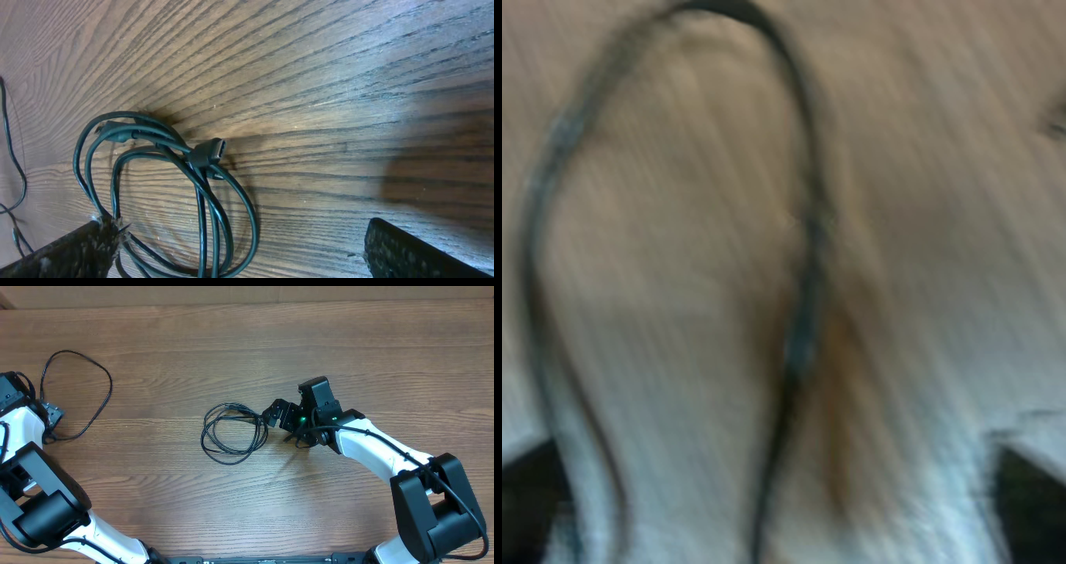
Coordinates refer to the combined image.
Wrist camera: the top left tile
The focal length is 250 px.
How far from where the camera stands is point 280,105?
0.129 meters

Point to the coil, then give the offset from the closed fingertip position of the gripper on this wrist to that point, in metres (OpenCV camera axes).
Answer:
[196, 167], offset (-0.029, -0.017, 0.054)

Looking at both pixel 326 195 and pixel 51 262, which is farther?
pixel 326 195

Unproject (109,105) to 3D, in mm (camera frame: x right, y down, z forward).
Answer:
(-124, -30, 228)

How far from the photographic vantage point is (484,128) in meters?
0.086

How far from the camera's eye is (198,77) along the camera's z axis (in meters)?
0.159

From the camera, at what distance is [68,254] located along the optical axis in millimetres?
69

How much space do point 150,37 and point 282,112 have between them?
4.56 inches

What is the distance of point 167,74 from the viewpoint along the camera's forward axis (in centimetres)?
17.4

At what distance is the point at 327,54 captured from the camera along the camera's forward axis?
0.366 ft

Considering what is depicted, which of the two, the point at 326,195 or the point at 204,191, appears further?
the point at 204,191

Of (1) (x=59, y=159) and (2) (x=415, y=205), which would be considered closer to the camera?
(2) (x=415, y=205)

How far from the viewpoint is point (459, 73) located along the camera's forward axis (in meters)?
0.087

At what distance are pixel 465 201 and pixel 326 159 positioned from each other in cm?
5.3

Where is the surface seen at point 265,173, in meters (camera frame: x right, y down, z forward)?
(0.012, 0.020, 0.142)

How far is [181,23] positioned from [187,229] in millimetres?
147

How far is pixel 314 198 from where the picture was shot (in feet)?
0.418

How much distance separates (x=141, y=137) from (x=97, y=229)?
97 mm
